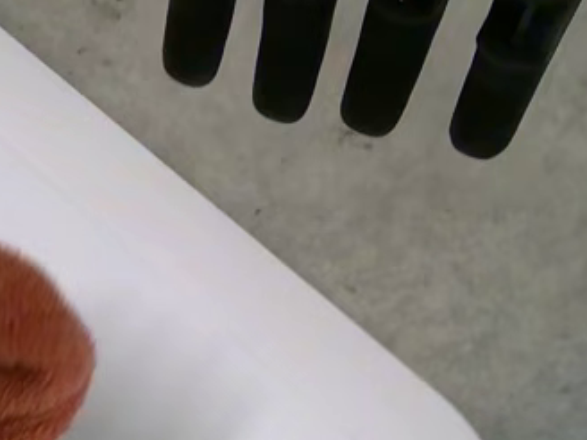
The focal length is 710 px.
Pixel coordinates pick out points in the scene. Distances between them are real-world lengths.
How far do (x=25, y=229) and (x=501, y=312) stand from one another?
1.209 feet

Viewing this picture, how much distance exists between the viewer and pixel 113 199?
17.05 inches

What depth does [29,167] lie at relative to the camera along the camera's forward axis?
0.388 metres

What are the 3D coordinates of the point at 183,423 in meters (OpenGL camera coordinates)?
(-0.047, -0.087, -0.294)

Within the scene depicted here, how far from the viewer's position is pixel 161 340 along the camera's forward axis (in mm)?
335

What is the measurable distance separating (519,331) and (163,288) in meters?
0.301

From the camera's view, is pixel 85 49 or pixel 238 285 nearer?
pixel 238 285

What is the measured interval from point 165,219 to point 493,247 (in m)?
0.245

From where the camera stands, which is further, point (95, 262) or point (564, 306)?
point (564, 306)

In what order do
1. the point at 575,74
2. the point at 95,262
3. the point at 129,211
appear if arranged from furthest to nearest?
the point at 575,74 → the point at 129,211 → the point at 95,262

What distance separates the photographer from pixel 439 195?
546 millimetres

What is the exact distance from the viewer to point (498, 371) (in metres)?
0.564

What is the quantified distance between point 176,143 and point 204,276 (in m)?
0.169

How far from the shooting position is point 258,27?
53.7 centimetres

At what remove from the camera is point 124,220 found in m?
0.418

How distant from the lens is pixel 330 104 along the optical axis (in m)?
0.543

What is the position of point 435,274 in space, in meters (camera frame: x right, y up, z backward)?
(0.107, -0.042, -0.557)

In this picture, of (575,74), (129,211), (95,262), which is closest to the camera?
(95,262)

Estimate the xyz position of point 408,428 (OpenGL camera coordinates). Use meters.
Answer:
(0.074, -0.134, -0.458)

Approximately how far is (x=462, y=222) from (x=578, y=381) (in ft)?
0.493

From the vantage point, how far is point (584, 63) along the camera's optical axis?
516mm

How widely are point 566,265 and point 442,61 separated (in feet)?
0.565

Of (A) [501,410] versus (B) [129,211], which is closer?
(B) [129,211]
